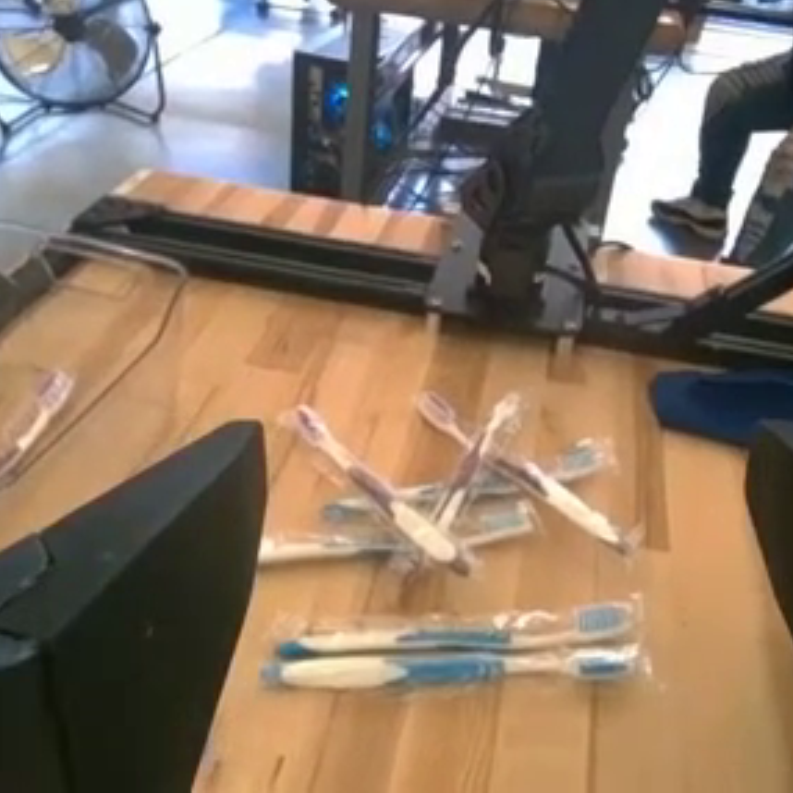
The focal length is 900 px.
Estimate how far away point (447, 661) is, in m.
0.453
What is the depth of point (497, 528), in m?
0.531
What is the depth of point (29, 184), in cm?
288.8
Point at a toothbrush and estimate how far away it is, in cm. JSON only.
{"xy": [591, 664], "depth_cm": 45.9}
